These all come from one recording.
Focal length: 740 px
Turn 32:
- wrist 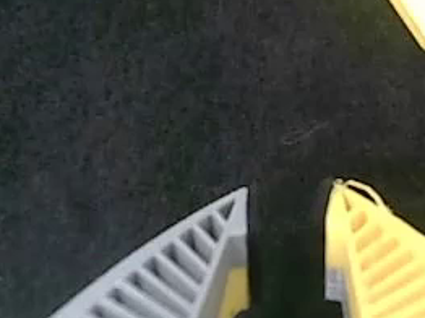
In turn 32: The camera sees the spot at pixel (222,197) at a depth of 14.6 cm.
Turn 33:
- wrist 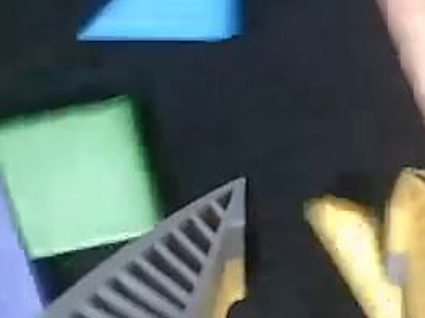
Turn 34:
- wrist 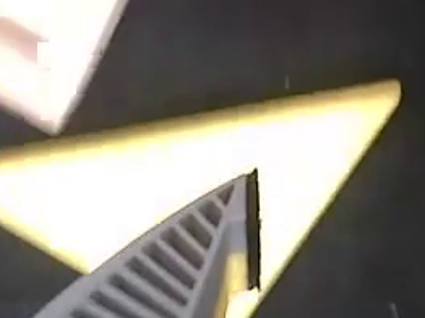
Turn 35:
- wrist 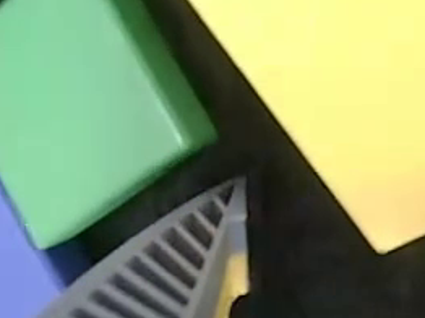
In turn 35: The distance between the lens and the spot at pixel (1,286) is 14.1 cm.
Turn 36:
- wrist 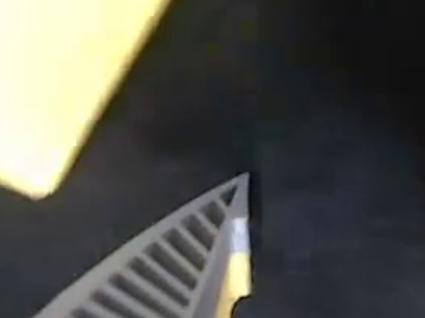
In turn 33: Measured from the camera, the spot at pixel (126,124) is 18.4 cm away.
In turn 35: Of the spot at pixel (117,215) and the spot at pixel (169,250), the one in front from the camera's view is the spot at pixel (169,250).
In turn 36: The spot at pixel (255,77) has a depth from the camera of 12.4 cm.
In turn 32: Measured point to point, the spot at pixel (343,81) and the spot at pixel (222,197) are 3.3 cm apart.
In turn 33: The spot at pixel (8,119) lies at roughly 19.4 cm from the camera.
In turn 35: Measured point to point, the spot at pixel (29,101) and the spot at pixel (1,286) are 3.9 cm apart.
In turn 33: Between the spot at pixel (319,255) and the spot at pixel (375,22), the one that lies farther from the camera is the spot at pixel (319,255).
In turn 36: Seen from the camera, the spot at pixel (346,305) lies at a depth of 14.8 cm.
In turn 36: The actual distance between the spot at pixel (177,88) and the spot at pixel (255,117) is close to 1.4 cm.
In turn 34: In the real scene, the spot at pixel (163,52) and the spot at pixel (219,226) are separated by 5.0 cm, point to point.
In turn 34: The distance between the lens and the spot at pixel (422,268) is 15.9 cm.
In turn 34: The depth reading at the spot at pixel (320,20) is 14.2 cm.
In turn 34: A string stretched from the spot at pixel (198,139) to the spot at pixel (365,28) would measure 4.2 cm.
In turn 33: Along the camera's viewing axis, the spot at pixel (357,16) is 17.0 cm out.
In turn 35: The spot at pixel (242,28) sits 10.4 cm from the camera.
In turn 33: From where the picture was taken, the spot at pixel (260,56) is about 17.8 cm away.
